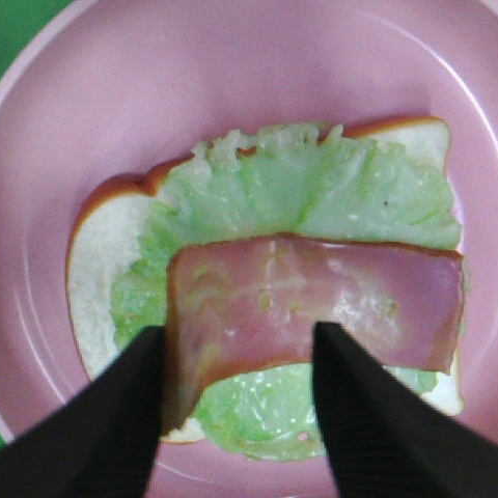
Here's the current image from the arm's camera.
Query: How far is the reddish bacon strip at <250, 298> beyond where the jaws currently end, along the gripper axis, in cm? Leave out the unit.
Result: 1.8
